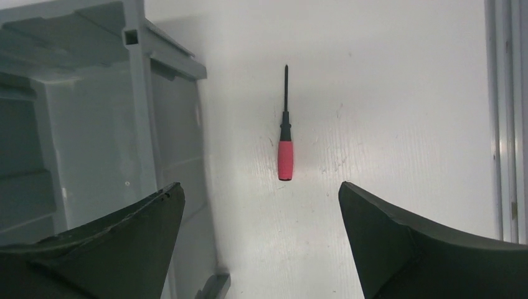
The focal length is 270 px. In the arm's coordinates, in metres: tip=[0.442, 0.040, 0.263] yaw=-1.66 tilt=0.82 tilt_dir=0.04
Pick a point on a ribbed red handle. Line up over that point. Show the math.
Ribbed red handle: at (284, 162)
Spot straight below the gripper: (284, 154)
Error right in the image ≈ 0.000 m
Error up in the image ≈ -0.011 m
Image right, in the arm's axes = (cos(yaw), sin(yaw)) = (cos(-1.66), sin(-1.66)) = (-0.089, -0.996)
Image up, in the arm's axes = (-sin(yaw), cos(yaw)) = (0.996, -0.089)
Move = error right × image right + error up × image up = 0.000 × (-0.089, -0.996) + (-0.011) × (0.996, -0.089) = (-0.011, 0.001) m
New position = tip + move = (0.442, 0.040) + (-0.011, 0.001) = (0.431, 0.041) m
Distance to move = √((-0.011)² + 0.001²) = 0.011 m
Lined up before moving (within 0.02 m)? 0.011 < 0.02, so yes
